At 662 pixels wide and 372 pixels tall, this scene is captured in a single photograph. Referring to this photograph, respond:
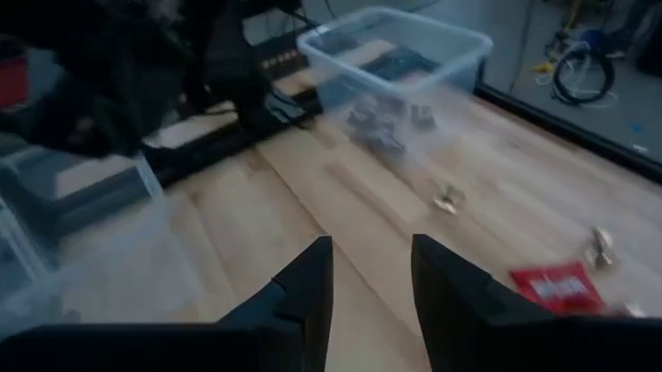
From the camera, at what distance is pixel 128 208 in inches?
21.53

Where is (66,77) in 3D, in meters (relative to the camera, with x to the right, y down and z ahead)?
(-0.182, -0.075, 0.239)

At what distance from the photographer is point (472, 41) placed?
48.8 centimetres

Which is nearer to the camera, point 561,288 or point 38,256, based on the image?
point 561,288

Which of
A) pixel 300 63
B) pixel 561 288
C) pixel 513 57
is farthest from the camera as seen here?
pixel 513 57

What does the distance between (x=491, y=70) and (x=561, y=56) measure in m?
0.392

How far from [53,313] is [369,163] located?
0.463 meters

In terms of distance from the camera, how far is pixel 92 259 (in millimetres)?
484

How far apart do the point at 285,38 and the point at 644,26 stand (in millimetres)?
2527

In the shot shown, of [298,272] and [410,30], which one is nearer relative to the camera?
[298,272]

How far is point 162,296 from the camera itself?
43.2cm

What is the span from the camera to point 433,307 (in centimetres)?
8.6

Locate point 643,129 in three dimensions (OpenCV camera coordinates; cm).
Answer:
(155.9, -28.4, 169.8)

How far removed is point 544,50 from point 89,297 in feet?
9.246

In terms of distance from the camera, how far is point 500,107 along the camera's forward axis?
1.975ft

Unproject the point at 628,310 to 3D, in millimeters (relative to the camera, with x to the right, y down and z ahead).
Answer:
(298, 125, 340)

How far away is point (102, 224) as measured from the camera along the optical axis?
0.530 meters

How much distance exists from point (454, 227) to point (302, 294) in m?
0.411

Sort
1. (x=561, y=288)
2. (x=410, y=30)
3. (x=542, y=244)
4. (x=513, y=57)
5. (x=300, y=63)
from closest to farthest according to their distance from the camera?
(x=561, y=288), (x=542, y=244), (x=410, y=30), (x=300, y=63), (x=513, y=57)

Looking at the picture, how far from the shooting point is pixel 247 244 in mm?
470

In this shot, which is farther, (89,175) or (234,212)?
(89,175)

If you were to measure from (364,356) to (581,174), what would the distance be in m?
0.387

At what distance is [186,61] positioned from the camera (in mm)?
260
